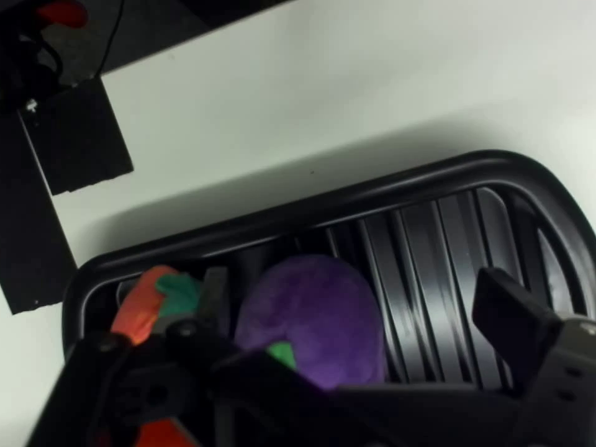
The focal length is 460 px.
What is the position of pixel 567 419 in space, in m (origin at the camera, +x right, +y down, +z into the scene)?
(0.045, 0.033, 0.081)

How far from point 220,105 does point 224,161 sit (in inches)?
1.09

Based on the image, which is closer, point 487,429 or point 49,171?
point 487,429

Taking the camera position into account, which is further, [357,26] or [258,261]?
[258,261]

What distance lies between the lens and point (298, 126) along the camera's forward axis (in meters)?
0.23

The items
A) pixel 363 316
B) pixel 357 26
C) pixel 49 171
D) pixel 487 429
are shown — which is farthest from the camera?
pixel 49 171

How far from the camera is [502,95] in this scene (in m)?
0.22

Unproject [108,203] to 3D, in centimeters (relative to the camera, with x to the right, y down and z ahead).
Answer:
(-10.2, -1.1, 23.9)

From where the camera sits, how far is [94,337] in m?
0.10

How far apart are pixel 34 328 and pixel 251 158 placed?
16.5 centimetres

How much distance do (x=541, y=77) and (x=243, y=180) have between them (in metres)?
0.15

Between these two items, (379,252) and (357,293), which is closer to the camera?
(357,293)

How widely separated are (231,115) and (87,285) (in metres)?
0.11

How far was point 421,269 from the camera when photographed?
232mm

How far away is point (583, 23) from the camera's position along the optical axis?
0.21 m

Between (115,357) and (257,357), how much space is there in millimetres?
33

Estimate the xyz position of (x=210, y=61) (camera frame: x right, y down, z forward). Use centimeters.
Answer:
(-4.3, -8.0, 22.1)

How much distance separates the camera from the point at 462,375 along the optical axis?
24.2 cm

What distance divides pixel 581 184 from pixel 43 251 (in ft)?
0.92

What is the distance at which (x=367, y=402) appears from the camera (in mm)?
90

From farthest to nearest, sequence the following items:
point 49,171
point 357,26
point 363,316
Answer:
point 49,171 → point 357,26 → point 363,316

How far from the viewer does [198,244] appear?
8.28 inches

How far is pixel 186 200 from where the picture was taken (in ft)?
0.78
